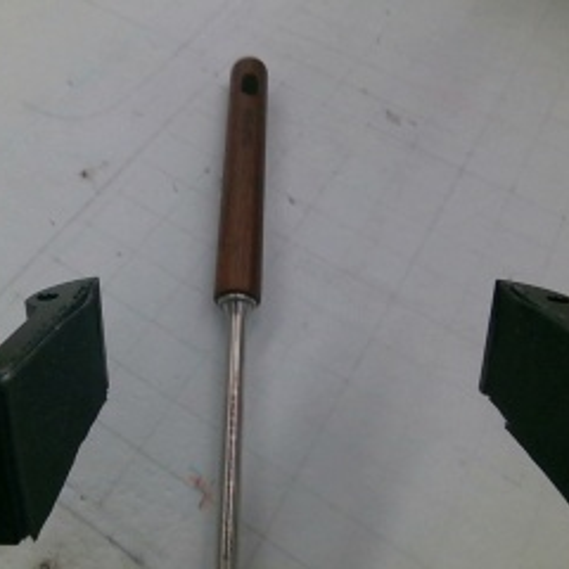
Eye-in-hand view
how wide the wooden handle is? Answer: 1.5 cm.
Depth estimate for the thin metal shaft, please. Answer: 18.4 cm.
